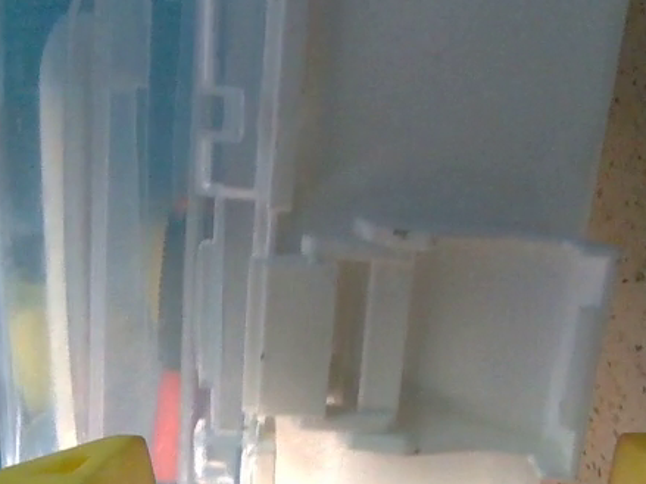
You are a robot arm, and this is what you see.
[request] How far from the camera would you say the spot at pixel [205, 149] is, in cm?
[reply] 9.5 centimetres
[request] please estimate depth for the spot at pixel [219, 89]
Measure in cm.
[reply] 9.3 centimetres
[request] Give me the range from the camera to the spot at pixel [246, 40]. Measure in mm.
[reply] 91 millimetres
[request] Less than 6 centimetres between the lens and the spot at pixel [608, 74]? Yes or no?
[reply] no
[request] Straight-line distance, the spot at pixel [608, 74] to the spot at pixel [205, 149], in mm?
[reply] 82 millimetres
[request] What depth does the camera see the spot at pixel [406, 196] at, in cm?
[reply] 11.6 centimetres
